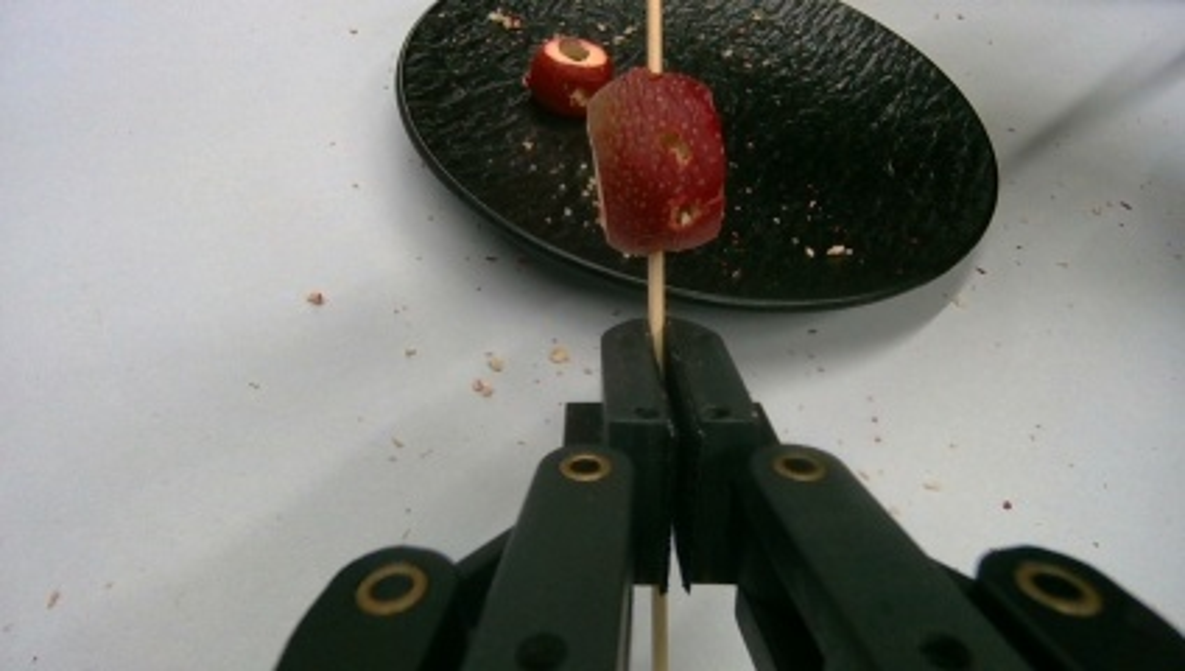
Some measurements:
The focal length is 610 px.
Q: What is the true length of the fruit at x=655, y=138, not its size in pixels? No need to be exact. Write numbers in words.
A: one inch
Q: If you measured straight from the black plate at x=862, y=160 to the fruit at x=655, y=138 with a ruler, what would you get? No need to be exact. Write numbers in words.
A: seven inches
Q: Let me know whether the fruit at x=655, y=138 exceeds 1.6 inches in width. Yes or no?
A: no
